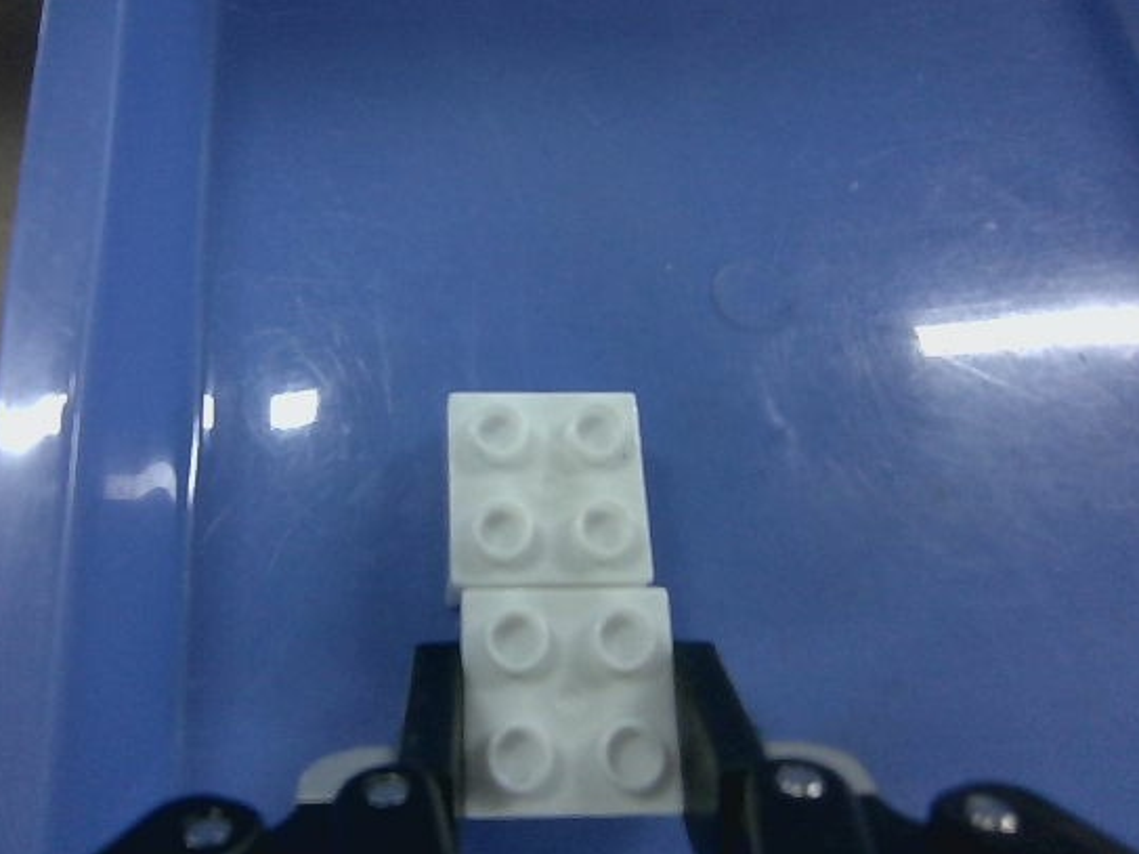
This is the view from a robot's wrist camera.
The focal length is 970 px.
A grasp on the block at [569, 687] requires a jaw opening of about 0.030 meters.
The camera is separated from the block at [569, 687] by 0.140 meters.
